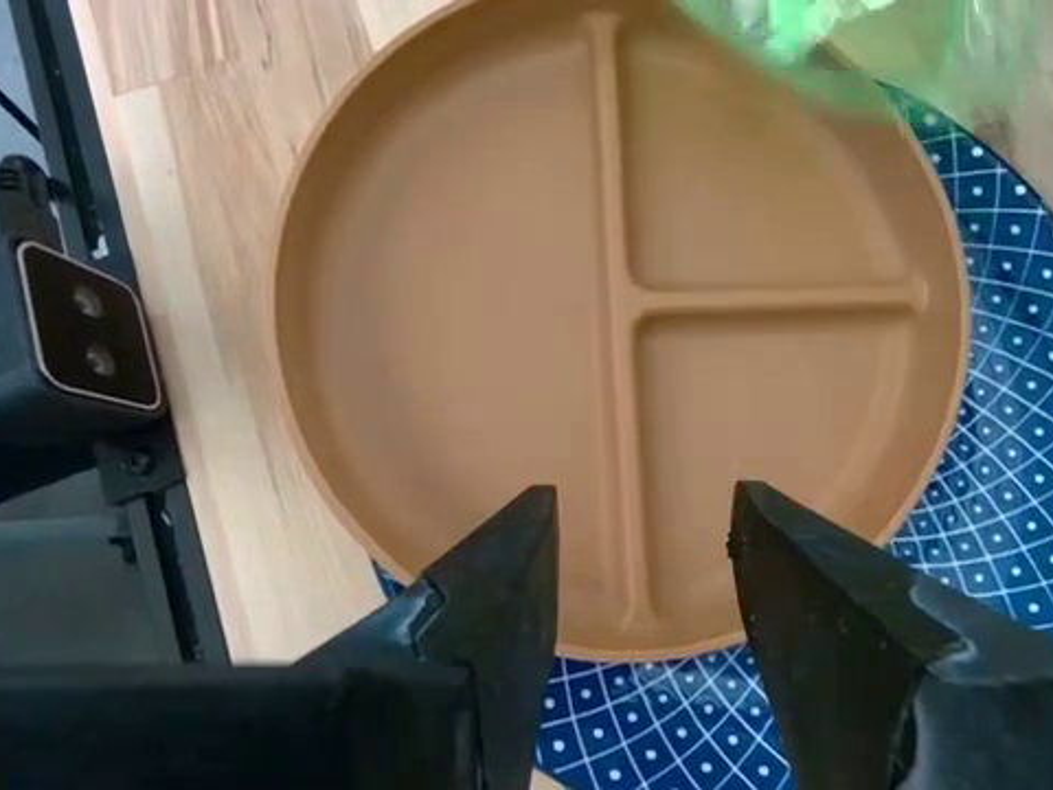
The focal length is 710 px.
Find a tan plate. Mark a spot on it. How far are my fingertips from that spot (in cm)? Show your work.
Where the fingertips would meet: at (657, 512), depth ≈ 10.9 cm
Tan plate: at (621, 330), depth ≈ 18.9 cm
Forward = object depth − fingertip depth = 18.9 − 10.9 = 8.0 cm
Right of the fingertips ≈ -0.2 cm
Down from the fingertips ≈ -3.5 cm
Straight-line distance = √(forward² + right² + down²) = √(8.0² + (-0.2)² + (-3.5)²) = 8.7 cm
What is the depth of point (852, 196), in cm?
20.5
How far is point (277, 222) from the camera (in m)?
0.17
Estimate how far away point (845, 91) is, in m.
0.20
